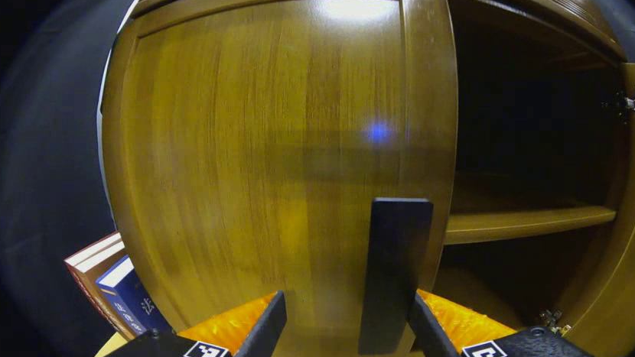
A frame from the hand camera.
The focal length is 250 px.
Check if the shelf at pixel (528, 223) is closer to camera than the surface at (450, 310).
No.
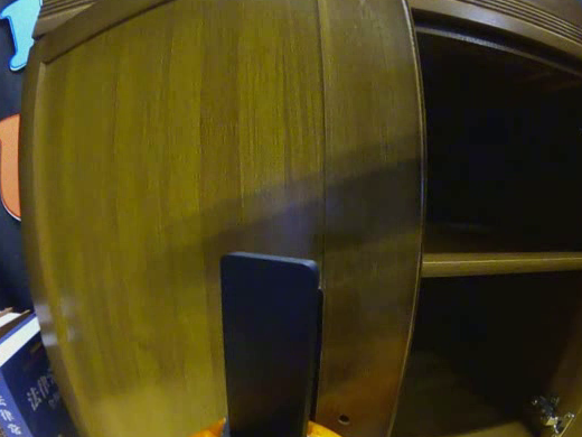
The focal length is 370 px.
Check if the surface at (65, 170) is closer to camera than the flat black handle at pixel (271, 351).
No.
